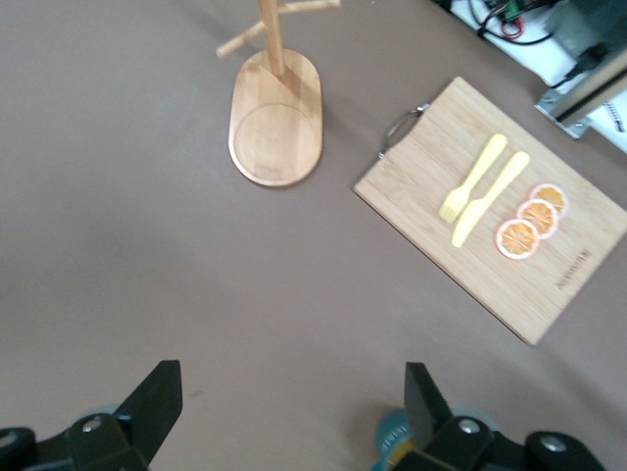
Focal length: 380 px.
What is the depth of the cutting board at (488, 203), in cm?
53.4
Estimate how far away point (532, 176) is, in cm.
54.7
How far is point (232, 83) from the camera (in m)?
0.585
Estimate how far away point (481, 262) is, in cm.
52.9
